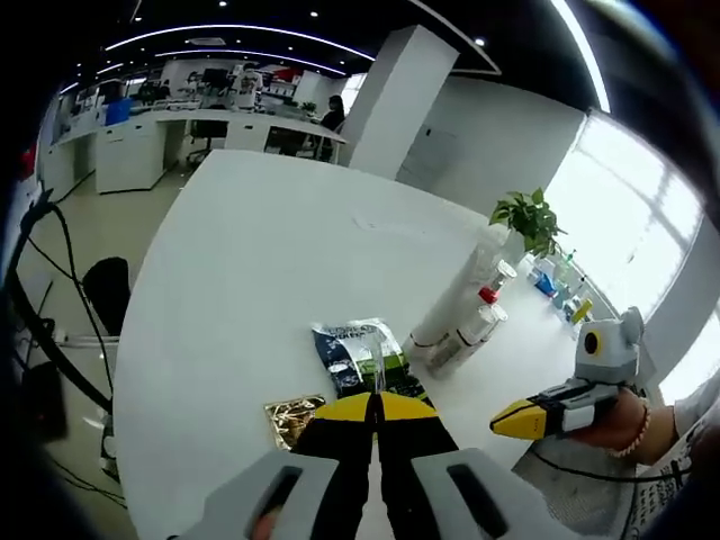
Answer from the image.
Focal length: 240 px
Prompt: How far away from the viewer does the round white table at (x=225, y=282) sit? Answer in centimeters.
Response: 28.3 cm

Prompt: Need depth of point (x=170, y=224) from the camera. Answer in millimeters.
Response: 311 mm

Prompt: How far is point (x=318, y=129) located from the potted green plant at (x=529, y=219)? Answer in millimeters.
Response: 2360 mm

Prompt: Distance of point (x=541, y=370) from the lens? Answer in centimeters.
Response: 41.6 cm

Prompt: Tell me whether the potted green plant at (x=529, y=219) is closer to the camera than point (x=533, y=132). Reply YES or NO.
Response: YES

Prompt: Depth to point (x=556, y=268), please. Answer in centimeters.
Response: 97.0 cm

